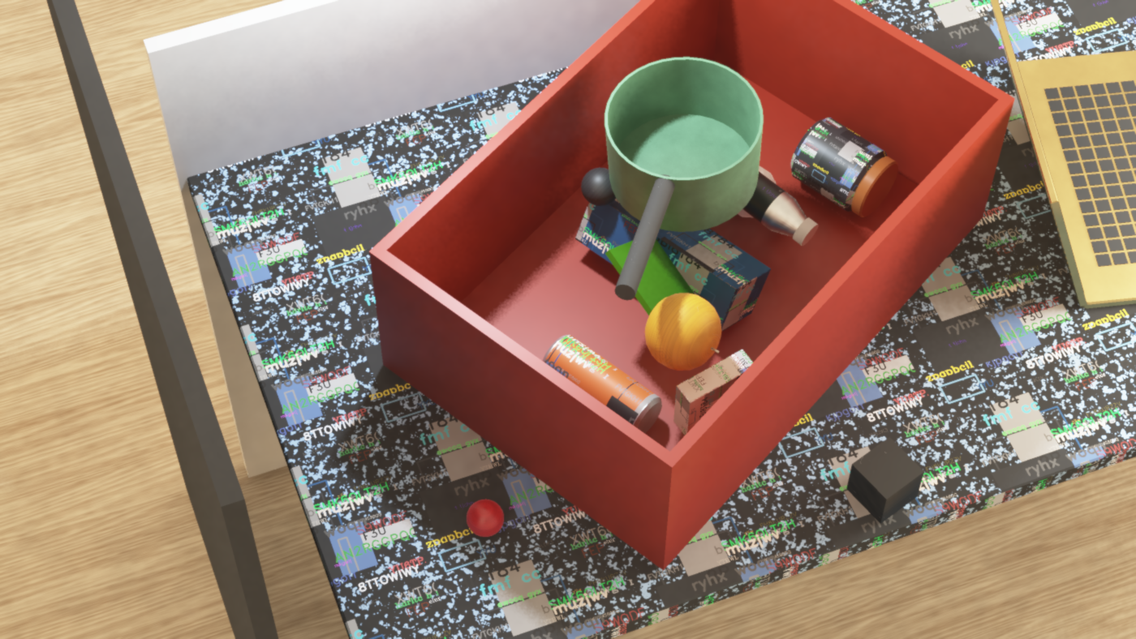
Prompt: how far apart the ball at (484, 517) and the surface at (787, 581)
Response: ~0.91 m

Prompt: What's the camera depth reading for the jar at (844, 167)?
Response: ~2.56 m

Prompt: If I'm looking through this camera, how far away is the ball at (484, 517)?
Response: ~2.36 m

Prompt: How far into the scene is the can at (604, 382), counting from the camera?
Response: ~2.43 m

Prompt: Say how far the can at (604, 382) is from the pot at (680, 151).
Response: ~0.28 m

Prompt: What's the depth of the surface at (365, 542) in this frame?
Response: ~2.38 m

